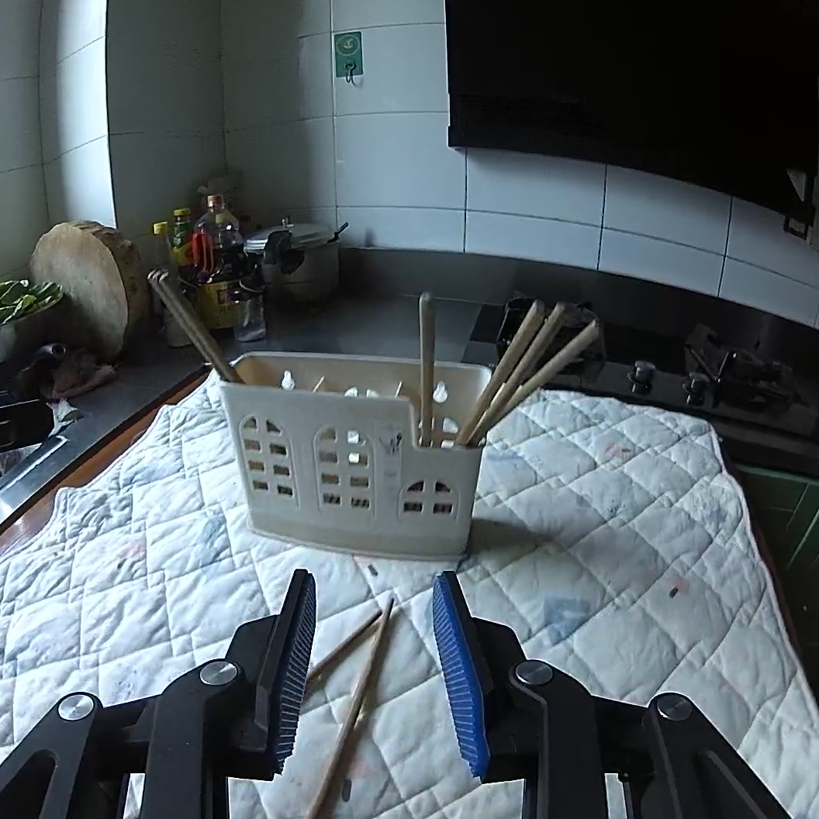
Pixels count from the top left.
> Hit the white quilted cloth at column 609, row 540 from its right side, as seen in the image: would it move toward the picture's middle?
Yes
> To slide the white quilted cloth at column 609, row 540 toward the centre of the photo, which side of it should I push, right or left?
Right
